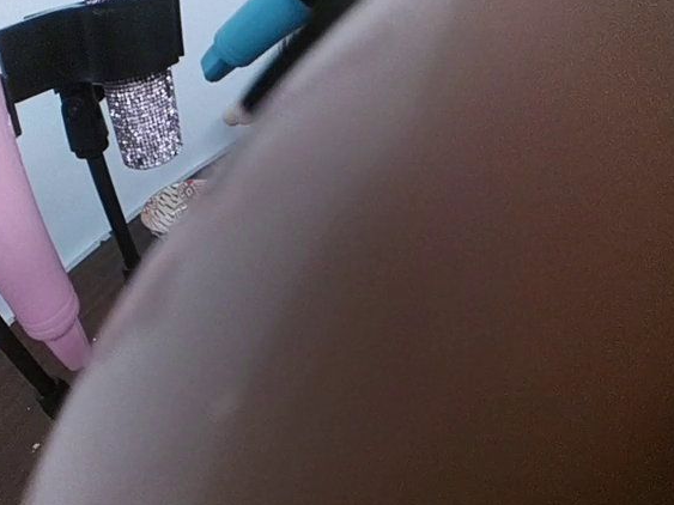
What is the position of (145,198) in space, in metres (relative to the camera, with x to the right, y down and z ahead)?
(-0.318, -0.092, 0.617)

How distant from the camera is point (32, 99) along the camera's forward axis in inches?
15.05

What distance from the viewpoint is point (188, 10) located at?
54.4 cm

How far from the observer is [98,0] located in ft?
0.444

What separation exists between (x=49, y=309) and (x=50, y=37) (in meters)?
0.123

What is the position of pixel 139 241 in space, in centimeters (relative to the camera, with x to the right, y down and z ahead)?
(-27.6, -1.8, 52.0)

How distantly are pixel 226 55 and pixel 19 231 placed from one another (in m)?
0.157

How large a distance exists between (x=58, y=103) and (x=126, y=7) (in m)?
0.398

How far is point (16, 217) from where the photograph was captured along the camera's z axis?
115 mm

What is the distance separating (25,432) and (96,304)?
178mm

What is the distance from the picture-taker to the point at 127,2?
0.138 metres

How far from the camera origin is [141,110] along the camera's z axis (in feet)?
0.588

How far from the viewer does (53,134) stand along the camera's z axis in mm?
427

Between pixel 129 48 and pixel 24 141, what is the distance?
0.386 metres

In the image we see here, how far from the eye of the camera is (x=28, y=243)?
0.124m

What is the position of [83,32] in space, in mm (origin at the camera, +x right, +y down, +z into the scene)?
(-116, -101, 141)

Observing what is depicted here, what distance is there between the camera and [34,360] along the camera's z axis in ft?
0.570
